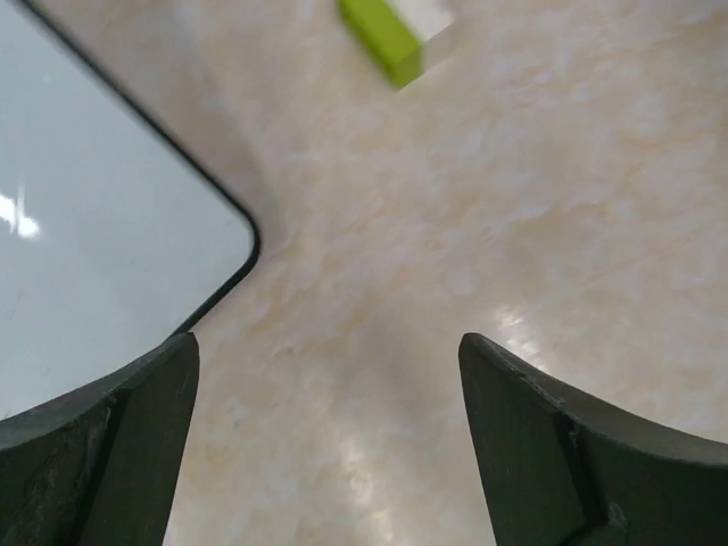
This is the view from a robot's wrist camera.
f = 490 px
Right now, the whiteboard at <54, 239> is 6.1 in from the gripper tips.
